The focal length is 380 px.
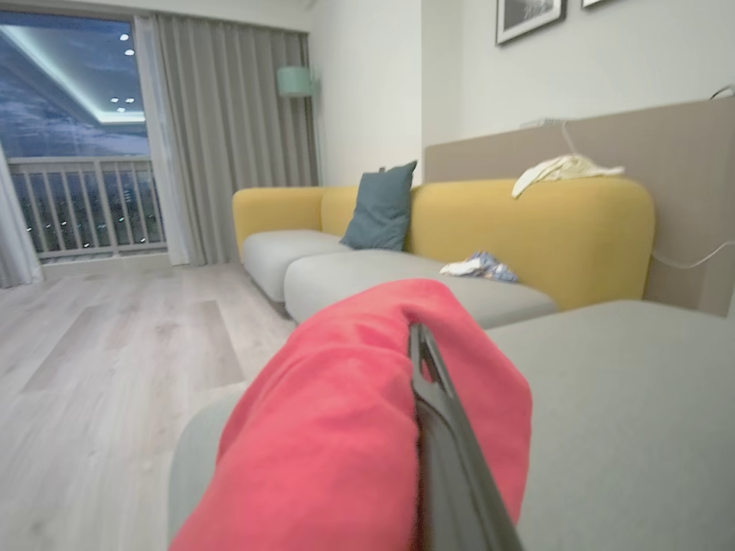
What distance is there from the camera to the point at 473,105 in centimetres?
212.5

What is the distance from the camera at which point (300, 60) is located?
11.632 ft

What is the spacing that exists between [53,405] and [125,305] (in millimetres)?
1181

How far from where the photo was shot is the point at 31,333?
1.976m

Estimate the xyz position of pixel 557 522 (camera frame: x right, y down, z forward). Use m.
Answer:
(0.169, 0.220, 0.322)

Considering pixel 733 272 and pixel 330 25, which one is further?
pixel 330 25

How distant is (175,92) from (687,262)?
11.877 feet

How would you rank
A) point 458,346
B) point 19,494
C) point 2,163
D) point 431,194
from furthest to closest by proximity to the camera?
point 2,163
point 431,194
point 19,494
point 458,346

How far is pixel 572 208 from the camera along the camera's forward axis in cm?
103.8

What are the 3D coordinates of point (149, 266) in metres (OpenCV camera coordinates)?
(-1.886, -0.076, 3.454)

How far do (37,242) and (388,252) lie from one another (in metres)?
3.151

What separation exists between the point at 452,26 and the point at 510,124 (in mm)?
729

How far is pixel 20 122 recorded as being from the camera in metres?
3.000

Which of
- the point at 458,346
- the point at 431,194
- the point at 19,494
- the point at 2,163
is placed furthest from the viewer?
the point at 2,163

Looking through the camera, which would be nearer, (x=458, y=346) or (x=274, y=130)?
(x=458, y=346)

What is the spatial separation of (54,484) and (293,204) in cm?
222.0

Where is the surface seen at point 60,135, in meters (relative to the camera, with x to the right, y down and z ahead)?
(-2.427, -1.113, 3.130)

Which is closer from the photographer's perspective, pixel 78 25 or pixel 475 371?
pixel 475 371

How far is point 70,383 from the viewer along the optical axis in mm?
1445

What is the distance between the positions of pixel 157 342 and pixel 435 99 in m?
1.917

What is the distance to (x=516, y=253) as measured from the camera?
1213mm

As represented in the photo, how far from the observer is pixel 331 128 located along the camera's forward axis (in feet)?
10.990

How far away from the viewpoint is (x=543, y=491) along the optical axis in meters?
0.354
